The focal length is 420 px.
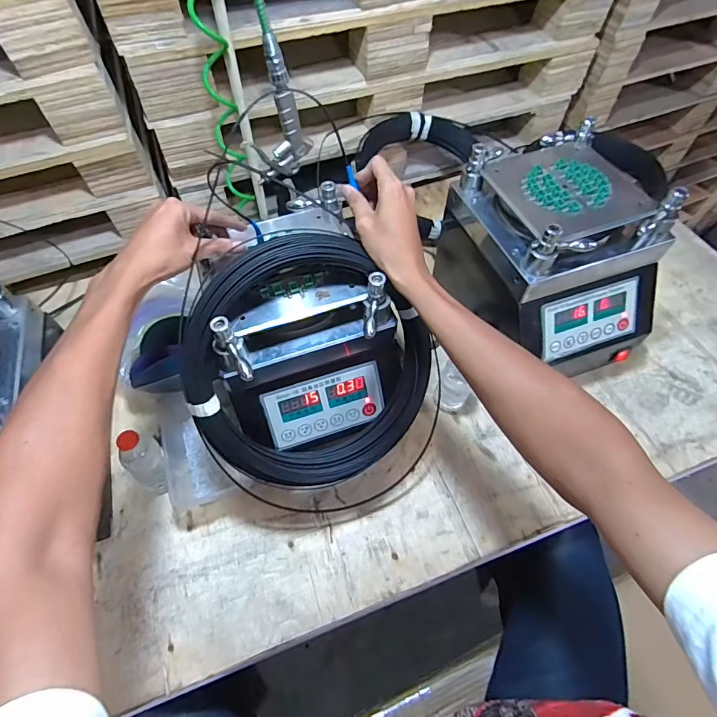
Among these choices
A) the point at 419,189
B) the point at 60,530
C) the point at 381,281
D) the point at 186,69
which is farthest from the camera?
the point at 419,189

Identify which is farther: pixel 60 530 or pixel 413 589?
pixel 413 589

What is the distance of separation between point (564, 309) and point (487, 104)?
71.0 cm

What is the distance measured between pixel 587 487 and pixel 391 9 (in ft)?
2.842

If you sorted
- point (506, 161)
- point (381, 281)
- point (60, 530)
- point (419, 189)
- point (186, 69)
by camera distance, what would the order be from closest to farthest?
point (60, 530)
point (381, 281)
point (506, 161)
point (186, 69)
point (419, 189)

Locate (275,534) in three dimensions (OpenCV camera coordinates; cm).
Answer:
(-11.9, 24.9, 60.3)

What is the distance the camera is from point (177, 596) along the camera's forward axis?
0.562 meters

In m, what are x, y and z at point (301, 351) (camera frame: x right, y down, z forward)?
(-0.067, -0.009, 0.482)

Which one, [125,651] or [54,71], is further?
[54,71]

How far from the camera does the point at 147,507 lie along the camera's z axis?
0.617m

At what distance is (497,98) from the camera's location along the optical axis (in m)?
1.024

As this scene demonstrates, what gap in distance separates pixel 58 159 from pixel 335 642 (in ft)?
4.314

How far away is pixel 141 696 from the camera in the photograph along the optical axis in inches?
19.91

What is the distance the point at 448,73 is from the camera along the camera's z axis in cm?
90.3

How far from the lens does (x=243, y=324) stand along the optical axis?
0.460m

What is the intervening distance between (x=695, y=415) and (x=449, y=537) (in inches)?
17.52

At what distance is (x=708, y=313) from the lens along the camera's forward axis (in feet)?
2.581

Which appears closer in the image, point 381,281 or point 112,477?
point 381,281

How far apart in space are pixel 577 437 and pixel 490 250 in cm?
32.4

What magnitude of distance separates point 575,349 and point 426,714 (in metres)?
0.559

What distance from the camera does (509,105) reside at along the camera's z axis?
3.351 ft

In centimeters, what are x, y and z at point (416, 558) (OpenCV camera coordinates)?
(7.8, 27.1, 58.8)

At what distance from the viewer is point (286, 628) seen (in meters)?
0.544
